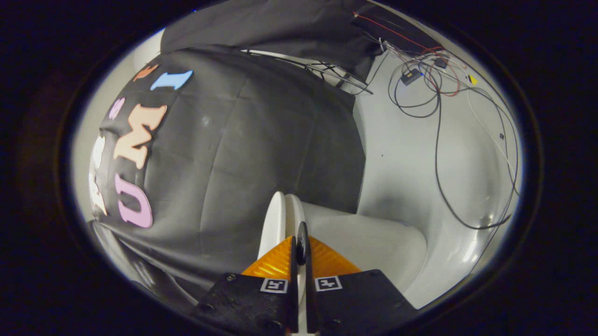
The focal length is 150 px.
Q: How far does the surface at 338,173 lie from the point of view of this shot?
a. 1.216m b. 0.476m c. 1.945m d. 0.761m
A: b
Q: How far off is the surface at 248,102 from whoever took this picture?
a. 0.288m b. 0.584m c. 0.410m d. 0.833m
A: c
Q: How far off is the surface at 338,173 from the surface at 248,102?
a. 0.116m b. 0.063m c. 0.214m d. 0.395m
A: d
